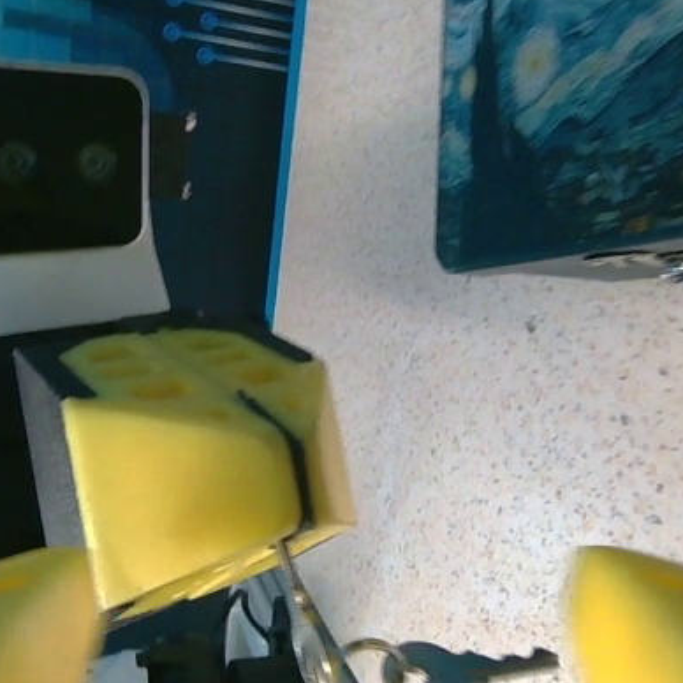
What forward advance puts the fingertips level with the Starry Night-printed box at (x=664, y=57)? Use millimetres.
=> Close to 106mm.
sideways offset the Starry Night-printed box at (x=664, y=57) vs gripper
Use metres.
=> Maybe 0.080m right.
